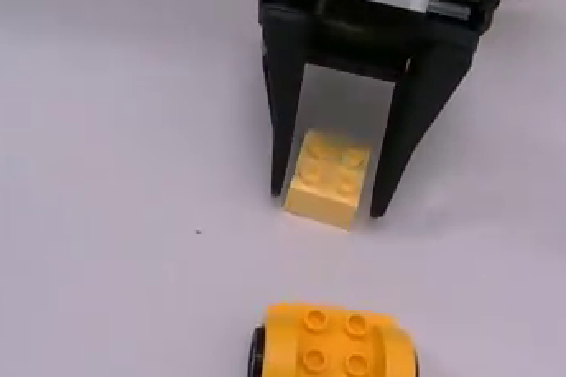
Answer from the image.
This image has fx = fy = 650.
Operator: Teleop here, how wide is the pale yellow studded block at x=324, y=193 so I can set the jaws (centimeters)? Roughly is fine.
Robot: around 3 centimetres
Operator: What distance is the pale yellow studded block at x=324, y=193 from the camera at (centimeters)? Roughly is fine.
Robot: around 29 centimetres
